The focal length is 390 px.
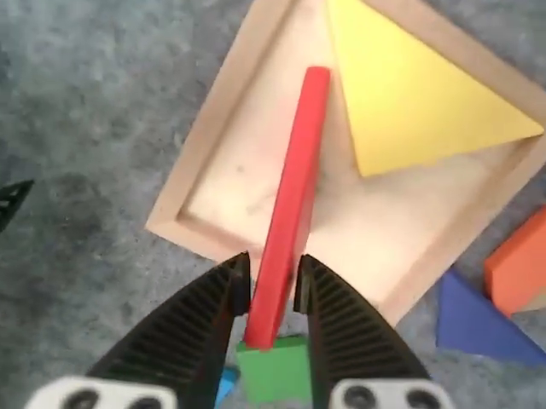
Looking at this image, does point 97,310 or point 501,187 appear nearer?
point 501,187

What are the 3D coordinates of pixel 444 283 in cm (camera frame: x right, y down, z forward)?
(8.1, 3.8, 17.9)

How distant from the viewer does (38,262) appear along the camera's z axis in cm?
18.9

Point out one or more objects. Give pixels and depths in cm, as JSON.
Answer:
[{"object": "yellow triangle", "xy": [409, 95], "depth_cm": 14.2}, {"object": "square wooden tray", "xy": [217, 119], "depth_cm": 14.9}]

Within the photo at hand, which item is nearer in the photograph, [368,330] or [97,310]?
[368,330]

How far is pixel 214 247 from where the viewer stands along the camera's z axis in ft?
0.562

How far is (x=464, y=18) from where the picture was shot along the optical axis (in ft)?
0.456

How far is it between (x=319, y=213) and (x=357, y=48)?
6.7 centimetres

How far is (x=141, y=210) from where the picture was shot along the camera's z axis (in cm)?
17.5

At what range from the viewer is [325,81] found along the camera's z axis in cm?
14.1

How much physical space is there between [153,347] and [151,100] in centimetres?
10.2

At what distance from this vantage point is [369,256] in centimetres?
17.8

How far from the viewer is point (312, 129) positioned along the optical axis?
0.445 ft

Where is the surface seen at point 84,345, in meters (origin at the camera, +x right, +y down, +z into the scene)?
(-0.099, 0.078, 0.210)

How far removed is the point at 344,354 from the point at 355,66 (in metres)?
0.099

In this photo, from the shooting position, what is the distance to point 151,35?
0.145m

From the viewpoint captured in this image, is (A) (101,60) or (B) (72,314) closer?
(A) (101,60)

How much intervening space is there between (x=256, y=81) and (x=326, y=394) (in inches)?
4.32
